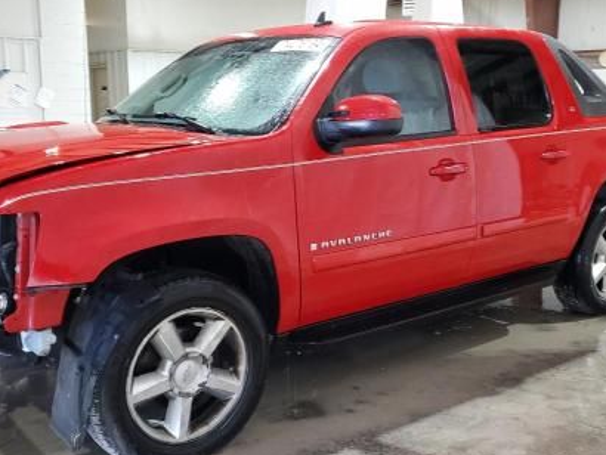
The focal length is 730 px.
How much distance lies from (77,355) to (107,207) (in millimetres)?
543

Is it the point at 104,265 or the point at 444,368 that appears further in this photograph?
the point at 444,368

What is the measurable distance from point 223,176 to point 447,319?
8.21ft

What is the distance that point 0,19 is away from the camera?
10.1 m

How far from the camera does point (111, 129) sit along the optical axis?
3.20 metres

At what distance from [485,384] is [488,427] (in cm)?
50

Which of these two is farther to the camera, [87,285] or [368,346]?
[368,346]

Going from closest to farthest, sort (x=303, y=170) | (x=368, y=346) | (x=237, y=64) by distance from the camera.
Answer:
(x=303, y=170) < (x=237, y=64) < (x=368, y=346)

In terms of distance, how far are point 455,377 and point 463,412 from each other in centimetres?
44

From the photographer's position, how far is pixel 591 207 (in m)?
4.51

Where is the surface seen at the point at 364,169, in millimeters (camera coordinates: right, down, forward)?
(263, -252, 3159)

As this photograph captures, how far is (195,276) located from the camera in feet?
8.98

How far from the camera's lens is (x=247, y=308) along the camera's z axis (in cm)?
286

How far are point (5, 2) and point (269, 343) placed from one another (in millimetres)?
8892

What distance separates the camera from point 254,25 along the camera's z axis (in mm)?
15523

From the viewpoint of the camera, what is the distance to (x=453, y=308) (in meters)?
3.76

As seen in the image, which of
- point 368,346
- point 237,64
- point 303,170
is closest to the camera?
point 303,170

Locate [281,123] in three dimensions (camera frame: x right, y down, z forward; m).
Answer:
(-0.09, -0.42, 2.95)

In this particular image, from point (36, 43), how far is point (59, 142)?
8.57m

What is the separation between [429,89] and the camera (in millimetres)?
3572

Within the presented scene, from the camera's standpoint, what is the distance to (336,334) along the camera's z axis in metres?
3.25

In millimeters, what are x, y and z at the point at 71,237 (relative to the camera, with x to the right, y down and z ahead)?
(-761, 32, 2384)

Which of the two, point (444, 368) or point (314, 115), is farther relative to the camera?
point (444, 368)
